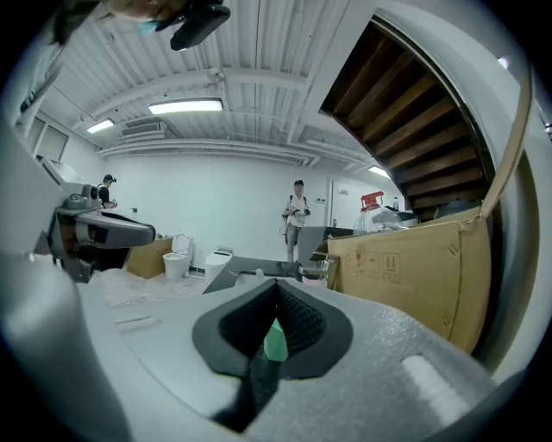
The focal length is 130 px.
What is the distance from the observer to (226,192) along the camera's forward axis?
245.2cm

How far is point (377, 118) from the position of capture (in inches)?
42.19

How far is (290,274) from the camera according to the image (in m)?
0.702

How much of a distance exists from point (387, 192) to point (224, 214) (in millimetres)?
3994

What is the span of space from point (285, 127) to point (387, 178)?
9.891 feet

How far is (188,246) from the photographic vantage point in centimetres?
213.2

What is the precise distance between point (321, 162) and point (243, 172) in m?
1.687

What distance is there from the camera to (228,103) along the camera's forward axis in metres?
1.530

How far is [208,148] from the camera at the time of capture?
2.379 m

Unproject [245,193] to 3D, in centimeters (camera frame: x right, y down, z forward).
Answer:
(-59.0, -44.1, 249.0)

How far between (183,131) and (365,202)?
3.299m

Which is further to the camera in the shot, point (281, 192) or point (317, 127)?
point (281, 192)

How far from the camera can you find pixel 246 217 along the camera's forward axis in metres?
2.465

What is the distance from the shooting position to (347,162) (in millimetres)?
2494

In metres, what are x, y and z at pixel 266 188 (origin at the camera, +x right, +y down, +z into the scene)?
(-0.171, -0.549, 2.537)

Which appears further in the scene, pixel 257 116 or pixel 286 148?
pixel 286 148

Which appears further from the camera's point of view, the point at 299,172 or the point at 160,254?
the point at 299,172

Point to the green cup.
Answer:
(277, 341)
